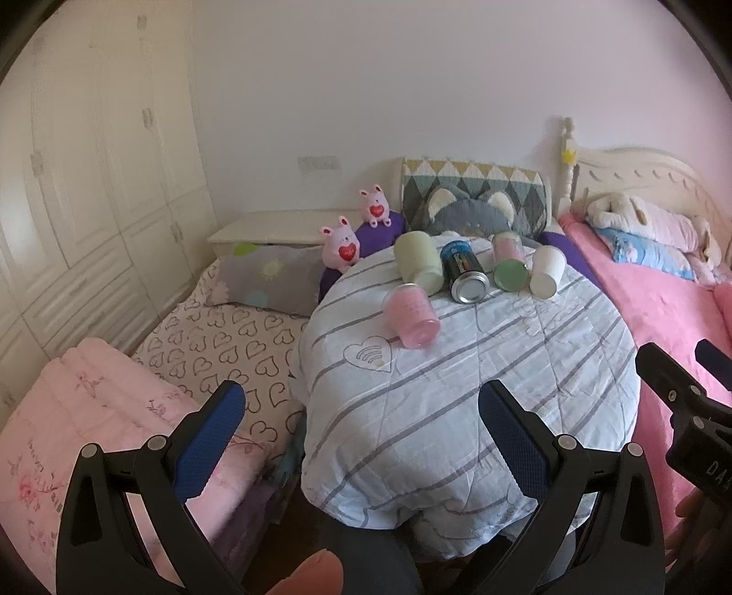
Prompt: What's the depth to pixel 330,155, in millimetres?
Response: roughly 1411 mm

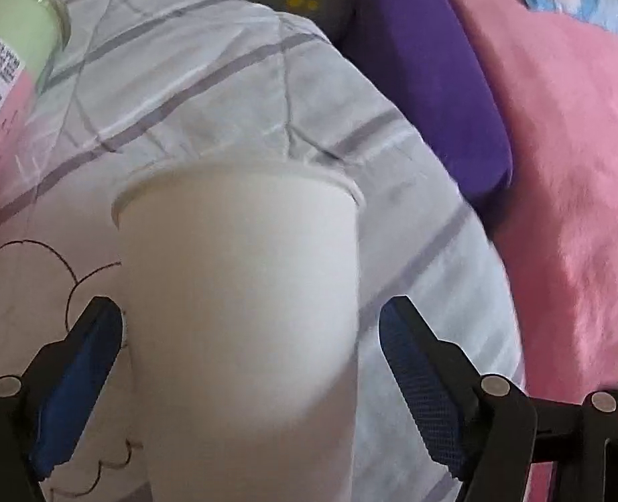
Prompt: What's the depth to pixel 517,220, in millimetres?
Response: roughly 446 mm

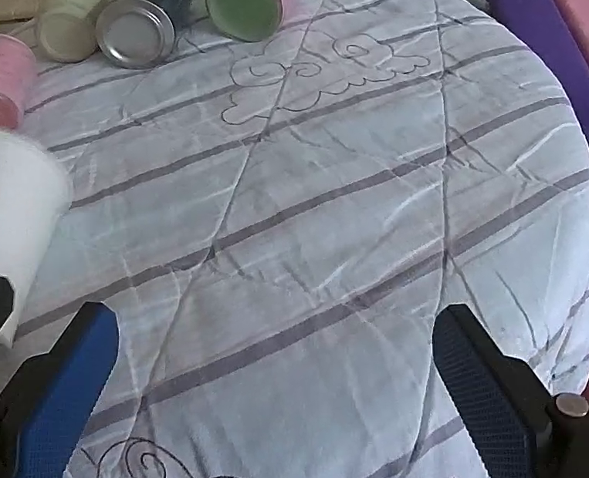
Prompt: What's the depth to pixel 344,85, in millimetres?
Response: roughly 311 mm

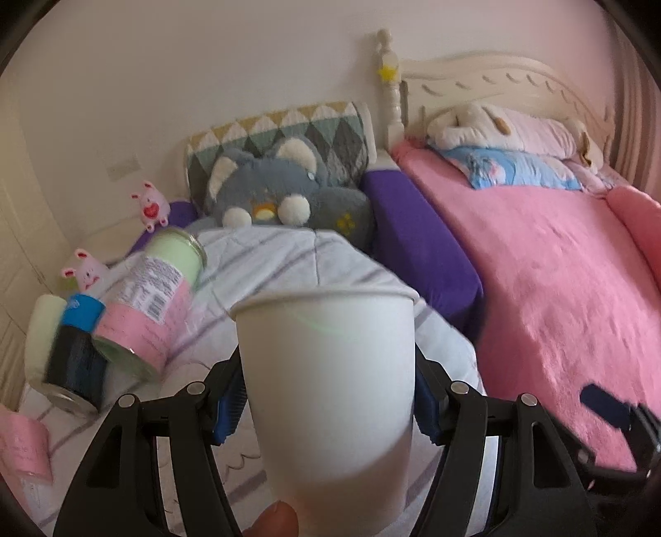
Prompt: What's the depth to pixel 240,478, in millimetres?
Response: roughly 109 mm

